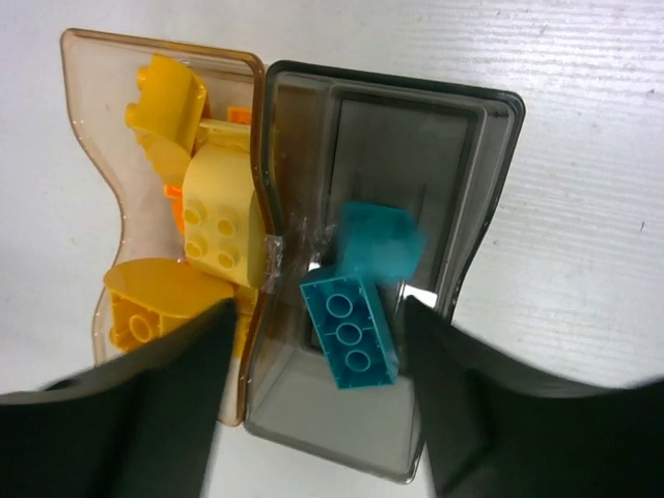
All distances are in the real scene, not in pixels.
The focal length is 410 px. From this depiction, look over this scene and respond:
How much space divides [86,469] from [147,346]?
39 mm

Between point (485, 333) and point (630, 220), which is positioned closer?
point (630, 220)

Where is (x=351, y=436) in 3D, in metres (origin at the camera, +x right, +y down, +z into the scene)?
(0.008, 0.087, 0.192)

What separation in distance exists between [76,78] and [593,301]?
0.239 metres

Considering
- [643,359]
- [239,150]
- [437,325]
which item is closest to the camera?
[437,325]

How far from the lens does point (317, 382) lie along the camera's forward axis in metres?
0.225

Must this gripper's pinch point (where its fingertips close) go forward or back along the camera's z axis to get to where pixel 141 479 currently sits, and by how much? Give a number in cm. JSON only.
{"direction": "back", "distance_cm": 7.2}

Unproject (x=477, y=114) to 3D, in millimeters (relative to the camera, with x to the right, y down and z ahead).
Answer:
(62, -59, 175)

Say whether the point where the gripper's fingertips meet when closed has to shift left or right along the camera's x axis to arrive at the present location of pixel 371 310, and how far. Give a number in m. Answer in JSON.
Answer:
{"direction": "right", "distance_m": 0.023}

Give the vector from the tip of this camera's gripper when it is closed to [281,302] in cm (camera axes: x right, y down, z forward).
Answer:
(-2.1, 0.6, 6.0)

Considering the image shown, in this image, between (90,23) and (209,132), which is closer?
(209,132)

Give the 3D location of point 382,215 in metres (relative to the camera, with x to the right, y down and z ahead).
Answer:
(0.022, -0.017, 0.192)

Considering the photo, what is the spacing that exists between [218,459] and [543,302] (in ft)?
0.819

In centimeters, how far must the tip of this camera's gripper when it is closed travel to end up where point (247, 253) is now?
4.3

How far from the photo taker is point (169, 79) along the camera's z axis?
0.153 meters

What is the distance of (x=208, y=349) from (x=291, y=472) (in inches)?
8.39

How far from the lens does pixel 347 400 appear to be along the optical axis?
0.216 meters

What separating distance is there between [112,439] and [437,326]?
0.078 meters

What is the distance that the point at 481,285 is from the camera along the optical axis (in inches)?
7.99

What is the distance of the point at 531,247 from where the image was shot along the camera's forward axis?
190 millimetres

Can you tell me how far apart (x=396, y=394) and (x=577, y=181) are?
0.459 ft

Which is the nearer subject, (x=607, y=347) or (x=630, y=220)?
(x=630, y=220)

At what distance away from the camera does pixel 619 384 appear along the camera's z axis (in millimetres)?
202

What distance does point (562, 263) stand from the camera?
0.620ft

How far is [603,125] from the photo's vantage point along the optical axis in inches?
6.53

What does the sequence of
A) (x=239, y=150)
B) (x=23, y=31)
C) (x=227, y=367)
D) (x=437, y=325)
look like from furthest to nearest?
(x=23, y=31) > (x=239, y=150) > (x=227, y=367) > (x=437, y=325)

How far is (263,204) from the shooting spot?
159 millimetres
